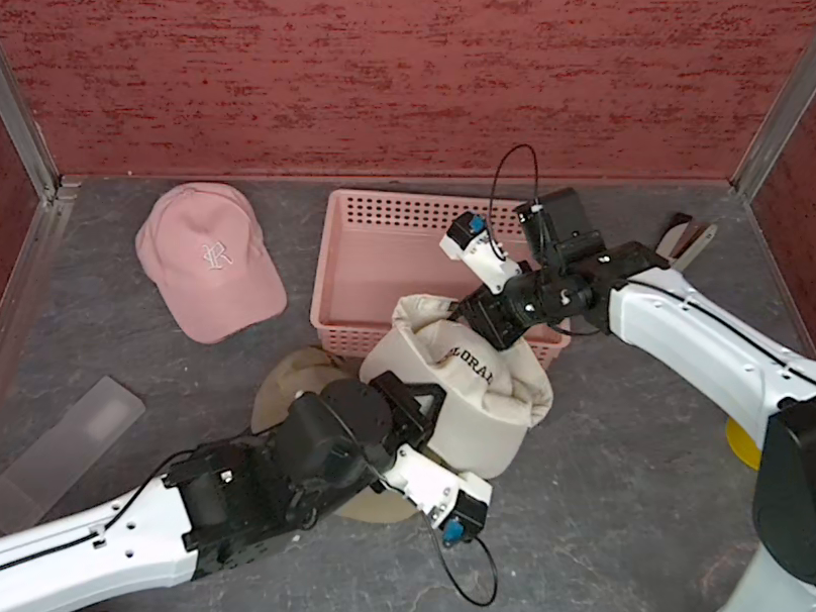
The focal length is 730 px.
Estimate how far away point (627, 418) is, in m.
0.97
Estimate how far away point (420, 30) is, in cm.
104.4
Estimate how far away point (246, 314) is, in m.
1.05
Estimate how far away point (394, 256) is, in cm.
114.3
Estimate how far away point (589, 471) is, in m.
0.92
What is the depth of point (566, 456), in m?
0.93
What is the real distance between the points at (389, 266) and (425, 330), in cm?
28.3
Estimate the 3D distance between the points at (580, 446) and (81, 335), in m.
0.70
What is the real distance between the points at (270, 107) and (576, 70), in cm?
47.3
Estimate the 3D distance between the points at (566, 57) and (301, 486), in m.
0.79
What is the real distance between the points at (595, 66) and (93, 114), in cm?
78.4
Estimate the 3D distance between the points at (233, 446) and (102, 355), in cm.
52.6
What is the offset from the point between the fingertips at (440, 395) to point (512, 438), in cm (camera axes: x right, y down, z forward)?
7.7, 5.2, 3.6
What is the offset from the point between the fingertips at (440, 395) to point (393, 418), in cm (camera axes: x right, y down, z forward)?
-5.0, 0.2, -9.0
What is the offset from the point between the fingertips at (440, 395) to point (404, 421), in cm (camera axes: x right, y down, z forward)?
-4.1, 0.2, -9.9
